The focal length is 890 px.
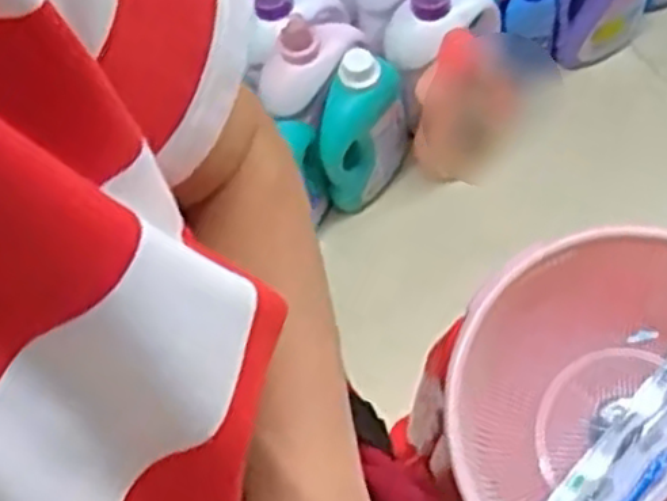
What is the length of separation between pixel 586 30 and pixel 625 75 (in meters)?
0.172

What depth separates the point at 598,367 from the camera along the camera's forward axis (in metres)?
0.830

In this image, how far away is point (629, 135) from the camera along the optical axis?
1.578m

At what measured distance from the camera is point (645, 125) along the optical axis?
1.565 m

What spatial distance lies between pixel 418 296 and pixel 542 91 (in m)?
0.477

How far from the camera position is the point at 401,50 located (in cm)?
134.7

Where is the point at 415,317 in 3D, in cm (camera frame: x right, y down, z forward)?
(12.7, 9.8, 136.8)

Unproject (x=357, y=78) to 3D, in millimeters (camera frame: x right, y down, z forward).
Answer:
(34, -245, 1252)

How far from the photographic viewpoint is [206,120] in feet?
1.036

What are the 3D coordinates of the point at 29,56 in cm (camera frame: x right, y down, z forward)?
(-6.6, -4.3, 20.2)

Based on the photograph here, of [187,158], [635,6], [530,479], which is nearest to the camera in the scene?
[187,158]

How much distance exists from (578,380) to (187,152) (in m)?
0.614

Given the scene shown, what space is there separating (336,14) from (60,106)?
1.267 meters

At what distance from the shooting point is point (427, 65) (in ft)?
4.347

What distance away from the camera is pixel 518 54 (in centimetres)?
151.0

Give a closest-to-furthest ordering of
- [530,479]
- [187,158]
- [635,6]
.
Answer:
[187,158] < [530,479] < [635,6]

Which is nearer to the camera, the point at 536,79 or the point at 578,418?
the point at 578,418

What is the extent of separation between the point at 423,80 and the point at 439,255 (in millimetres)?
274

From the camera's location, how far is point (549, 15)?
144.0cm

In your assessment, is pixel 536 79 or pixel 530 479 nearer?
pixel 530 479

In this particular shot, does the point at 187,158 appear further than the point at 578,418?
No

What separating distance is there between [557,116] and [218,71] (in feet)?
4.583

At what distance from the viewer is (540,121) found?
1616mm
